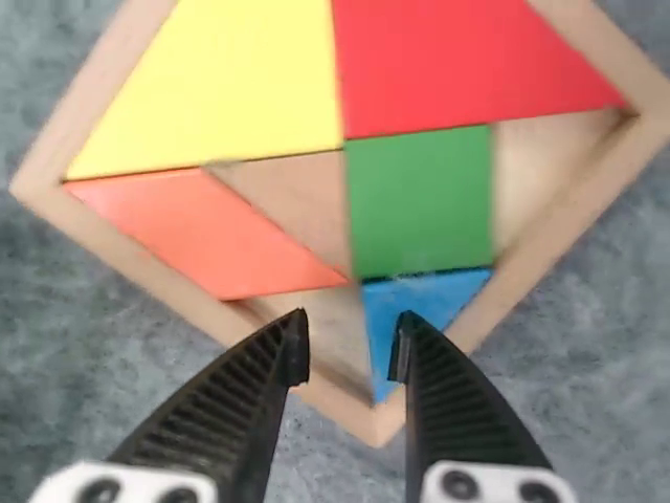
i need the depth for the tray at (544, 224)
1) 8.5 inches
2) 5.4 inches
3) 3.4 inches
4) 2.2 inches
2
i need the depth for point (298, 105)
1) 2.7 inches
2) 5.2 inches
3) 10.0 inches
2
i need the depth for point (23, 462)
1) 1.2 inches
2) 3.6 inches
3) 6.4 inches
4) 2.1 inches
3
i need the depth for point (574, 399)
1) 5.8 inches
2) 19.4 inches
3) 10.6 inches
1
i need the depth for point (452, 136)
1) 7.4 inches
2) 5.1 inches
2
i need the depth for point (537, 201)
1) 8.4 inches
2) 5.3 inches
2
